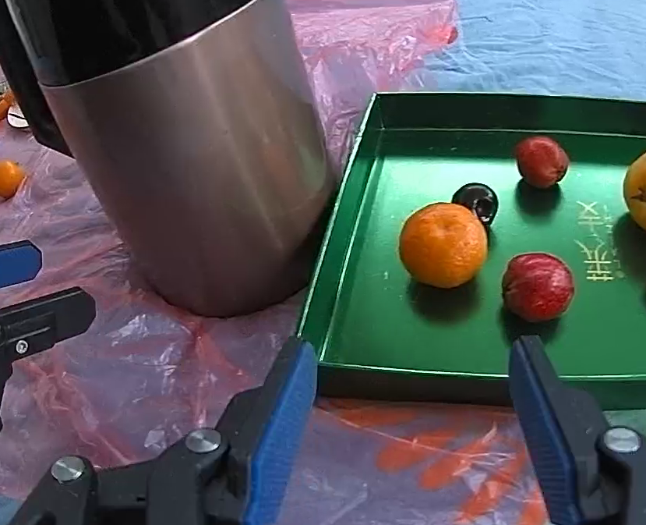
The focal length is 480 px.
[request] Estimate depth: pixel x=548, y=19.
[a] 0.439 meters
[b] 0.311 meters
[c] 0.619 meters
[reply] a
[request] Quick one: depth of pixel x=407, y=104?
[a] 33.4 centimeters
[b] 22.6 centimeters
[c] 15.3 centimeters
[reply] a
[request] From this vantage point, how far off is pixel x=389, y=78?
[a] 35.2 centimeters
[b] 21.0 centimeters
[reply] a
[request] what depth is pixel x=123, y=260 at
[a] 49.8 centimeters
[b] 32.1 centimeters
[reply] b
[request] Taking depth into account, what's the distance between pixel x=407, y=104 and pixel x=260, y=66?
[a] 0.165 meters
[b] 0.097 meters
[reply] a
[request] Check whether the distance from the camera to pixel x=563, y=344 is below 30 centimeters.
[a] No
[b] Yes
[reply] b
